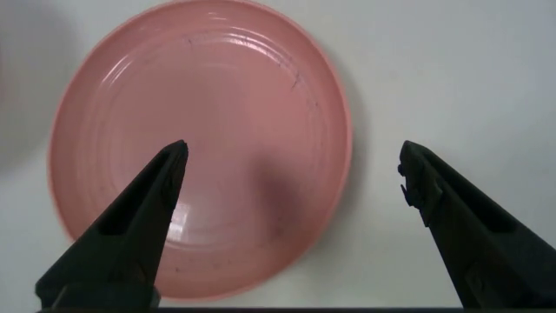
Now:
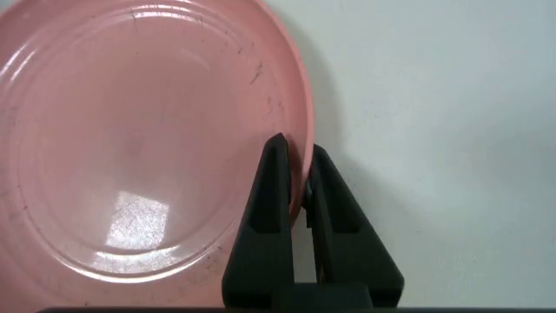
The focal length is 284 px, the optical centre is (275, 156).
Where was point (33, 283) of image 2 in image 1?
hidden
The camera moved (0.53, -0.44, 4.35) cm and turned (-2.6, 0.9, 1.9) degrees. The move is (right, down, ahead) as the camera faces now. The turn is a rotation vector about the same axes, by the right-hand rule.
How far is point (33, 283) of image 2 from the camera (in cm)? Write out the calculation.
In image 1: hidden, so can't triangulate
Estimated depth ≈ 13.5 cm
